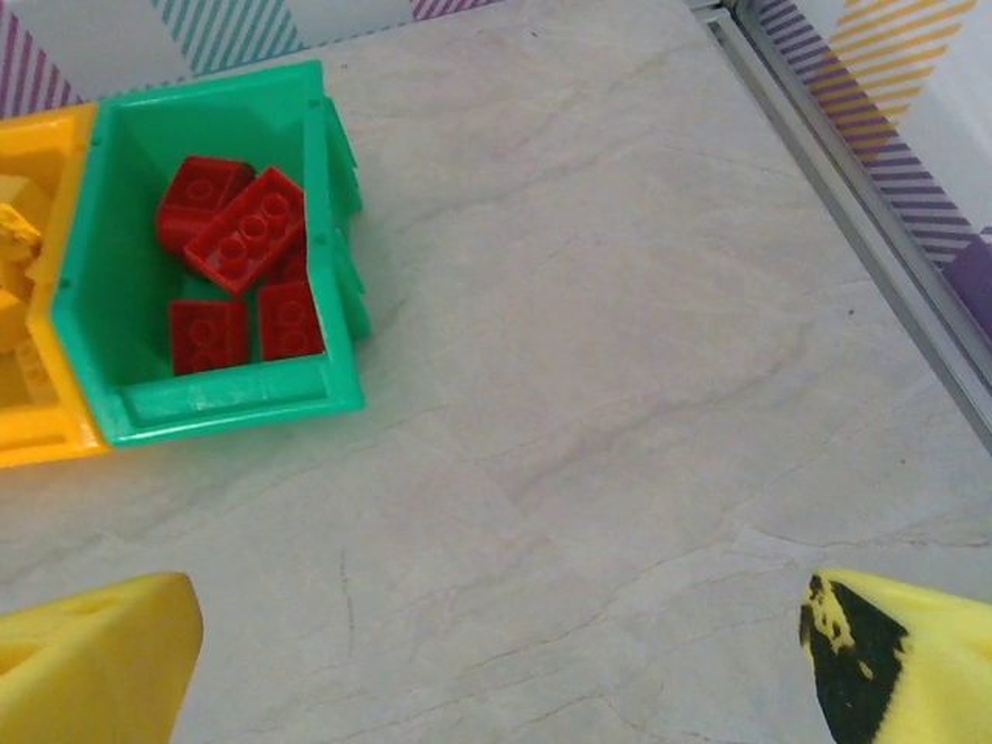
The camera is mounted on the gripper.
[request] Would the green bin at (217,396) remain out ahead of the end effector after it moves 26 centimeters forward?
A. Yes B. No
[reply] B.
[request] Depth of the metal frame rail at (861,202) from the viewer?
A. 35.7 centimeters B. 19.0 centimeters C. 67.3 centimeters
[reply] A.
[request] What is the lateral distance, with direction, from the gripper tips to the metal frame rail at (861,202)?
A. 21.7 centimeters to the left B. 21.7 centimeters to the right
[reply] B.
[request] Where is the green bin at (217,396) left-right relative to the gripper fingers, and how far?
A. 12.6 centimeters to the left B. 12.6 centimeters to the right
[reply] A.
